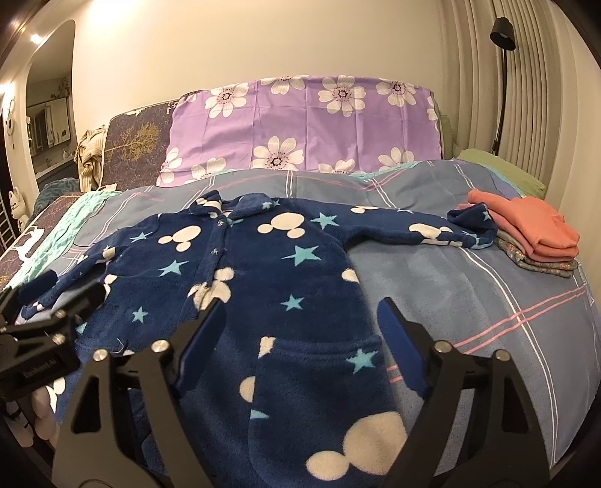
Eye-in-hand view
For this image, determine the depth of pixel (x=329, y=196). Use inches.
Pixel (x=329, y=196) sits about 26.3 in away.
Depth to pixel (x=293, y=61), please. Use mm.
Somewhere near 956 mm.
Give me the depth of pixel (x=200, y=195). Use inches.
27.3 in.
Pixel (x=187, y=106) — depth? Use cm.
Estimated at 97.2 cm.
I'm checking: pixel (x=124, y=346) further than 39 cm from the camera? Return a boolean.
False
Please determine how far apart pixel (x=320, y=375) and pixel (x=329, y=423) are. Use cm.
Straight line: 4.7 cm.
